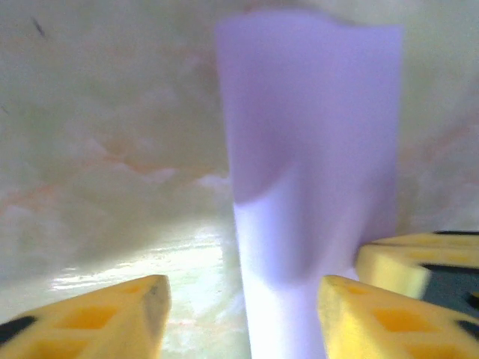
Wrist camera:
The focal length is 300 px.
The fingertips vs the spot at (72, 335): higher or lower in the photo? higher
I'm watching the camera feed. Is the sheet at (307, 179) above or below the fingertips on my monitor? above
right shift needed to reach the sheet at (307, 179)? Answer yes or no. yes
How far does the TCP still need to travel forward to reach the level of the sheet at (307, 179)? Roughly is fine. ~0.04 meters
